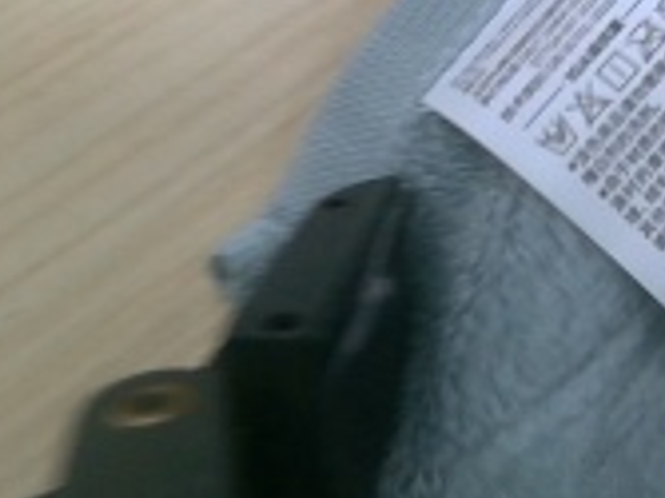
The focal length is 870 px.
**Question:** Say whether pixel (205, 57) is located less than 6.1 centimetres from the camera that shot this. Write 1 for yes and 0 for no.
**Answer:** 0

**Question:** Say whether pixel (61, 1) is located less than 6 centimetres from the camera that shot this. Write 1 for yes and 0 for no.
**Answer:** 0

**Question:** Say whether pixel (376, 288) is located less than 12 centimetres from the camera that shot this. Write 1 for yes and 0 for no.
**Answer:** 1

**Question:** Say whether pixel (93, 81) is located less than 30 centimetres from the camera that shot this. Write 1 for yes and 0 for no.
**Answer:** 1

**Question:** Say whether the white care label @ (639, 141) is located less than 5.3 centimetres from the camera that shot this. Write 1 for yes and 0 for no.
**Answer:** 0

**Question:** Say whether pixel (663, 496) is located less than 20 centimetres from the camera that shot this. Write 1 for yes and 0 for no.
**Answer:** 1

